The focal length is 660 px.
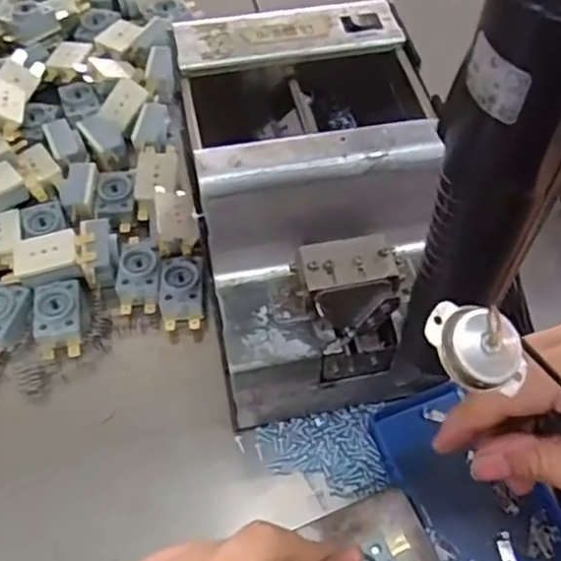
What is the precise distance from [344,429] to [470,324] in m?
0.182

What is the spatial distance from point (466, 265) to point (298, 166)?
0.319 feet

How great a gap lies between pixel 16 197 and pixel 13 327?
9.3cm

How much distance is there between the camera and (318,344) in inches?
12.39

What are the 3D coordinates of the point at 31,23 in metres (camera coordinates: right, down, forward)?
(-0.199, -0.206, 0.525)

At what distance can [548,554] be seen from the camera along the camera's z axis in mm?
333

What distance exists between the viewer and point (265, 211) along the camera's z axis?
0.310m

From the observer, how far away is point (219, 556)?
262 millimetres

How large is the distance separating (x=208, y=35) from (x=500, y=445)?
246 mm

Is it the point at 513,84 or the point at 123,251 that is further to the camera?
the point at 123,251

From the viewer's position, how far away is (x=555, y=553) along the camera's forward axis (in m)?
0.333

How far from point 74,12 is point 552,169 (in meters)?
0.488

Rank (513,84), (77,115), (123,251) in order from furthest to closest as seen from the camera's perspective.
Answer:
(77,115) > (123,251) > (513,84)

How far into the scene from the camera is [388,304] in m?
0.313

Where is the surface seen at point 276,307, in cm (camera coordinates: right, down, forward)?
(-0.2, 1.3, 32.5)

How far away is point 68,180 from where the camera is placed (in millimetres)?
453

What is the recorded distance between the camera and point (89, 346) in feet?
1.325

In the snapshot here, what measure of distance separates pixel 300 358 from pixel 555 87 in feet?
0.607

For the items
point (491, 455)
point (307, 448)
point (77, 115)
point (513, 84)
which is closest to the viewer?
point (513, 84)

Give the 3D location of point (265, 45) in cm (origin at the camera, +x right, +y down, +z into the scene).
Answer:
(-0.8, -12.2, 33.9)

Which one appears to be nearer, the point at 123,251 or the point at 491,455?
the point at 491,455

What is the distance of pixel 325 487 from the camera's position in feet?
1.174
